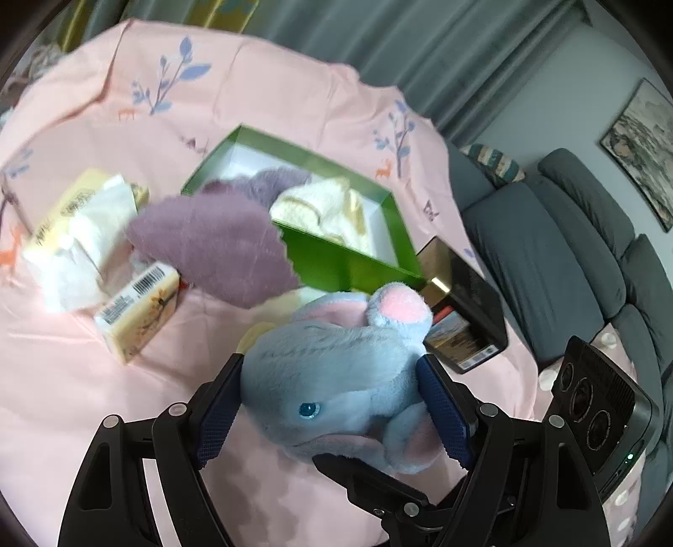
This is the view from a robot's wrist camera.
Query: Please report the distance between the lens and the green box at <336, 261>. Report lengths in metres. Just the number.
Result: 0.253
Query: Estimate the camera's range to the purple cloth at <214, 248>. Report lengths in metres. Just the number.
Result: 0.176
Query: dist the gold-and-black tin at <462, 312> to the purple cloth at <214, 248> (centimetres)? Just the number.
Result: 25.4
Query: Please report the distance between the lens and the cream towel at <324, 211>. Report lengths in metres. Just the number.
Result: 0.254
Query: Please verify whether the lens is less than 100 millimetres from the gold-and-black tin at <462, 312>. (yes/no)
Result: no
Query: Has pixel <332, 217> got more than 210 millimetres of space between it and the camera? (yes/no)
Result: yes
